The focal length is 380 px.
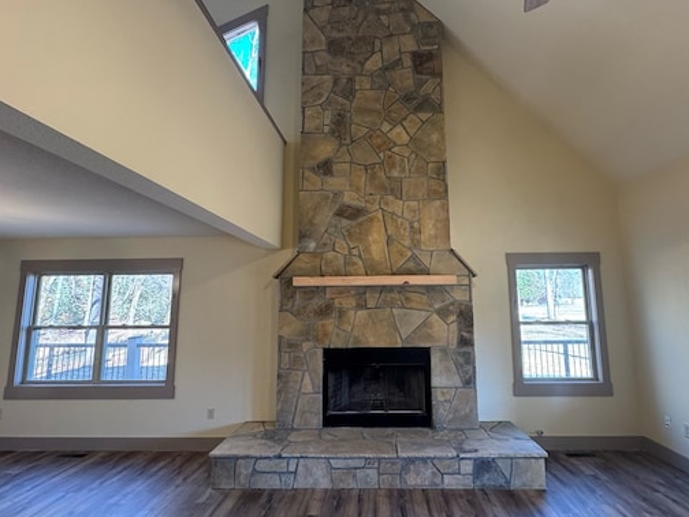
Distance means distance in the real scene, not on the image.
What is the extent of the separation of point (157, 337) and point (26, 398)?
1.59 m

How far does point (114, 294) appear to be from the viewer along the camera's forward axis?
5.00 meters

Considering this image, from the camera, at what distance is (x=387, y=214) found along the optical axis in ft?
14.4

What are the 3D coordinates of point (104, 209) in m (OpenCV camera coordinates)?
(-2.18, -0.45, 3.70)

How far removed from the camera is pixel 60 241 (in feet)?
16.6

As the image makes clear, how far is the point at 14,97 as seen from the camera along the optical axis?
1.28m

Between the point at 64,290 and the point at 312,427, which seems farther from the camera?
the point at 64,290

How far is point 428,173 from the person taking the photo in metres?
4.42

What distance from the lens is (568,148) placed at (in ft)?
14.6

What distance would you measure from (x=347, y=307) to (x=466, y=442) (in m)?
1.79

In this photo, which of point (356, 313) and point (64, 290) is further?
point (64, 290)

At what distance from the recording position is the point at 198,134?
2503 millimetres

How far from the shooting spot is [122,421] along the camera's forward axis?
15.3ft

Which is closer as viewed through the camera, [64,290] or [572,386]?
[572,386]

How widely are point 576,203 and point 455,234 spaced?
149cm

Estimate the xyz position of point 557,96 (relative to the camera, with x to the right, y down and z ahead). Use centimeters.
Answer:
(227, -172, 388)

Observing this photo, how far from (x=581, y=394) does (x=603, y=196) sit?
2.34 meters

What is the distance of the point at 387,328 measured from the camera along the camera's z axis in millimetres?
4192

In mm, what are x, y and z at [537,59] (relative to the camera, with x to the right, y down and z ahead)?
(1941, -1987, 3659)

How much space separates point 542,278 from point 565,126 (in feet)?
5.78

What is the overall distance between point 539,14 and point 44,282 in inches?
247
